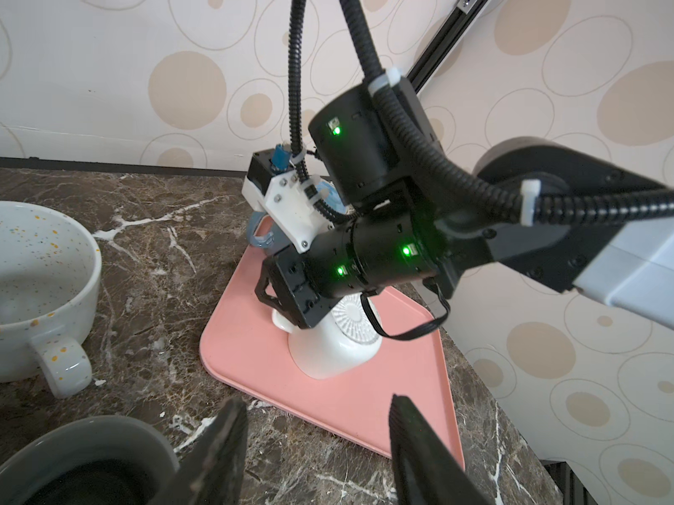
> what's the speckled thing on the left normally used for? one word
Drinking
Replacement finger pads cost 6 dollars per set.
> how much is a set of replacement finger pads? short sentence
A set of replacement finger pads costs 6 dollars.
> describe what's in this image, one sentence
A black robot arm with green lights reaches over a white mug on a pink tray, with other cups nearby on a dark marbled surface.
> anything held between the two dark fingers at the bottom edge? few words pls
No, nothing between them
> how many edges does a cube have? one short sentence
A cube has 12 edges.
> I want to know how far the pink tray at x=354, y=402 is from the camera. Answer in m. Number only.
0.359
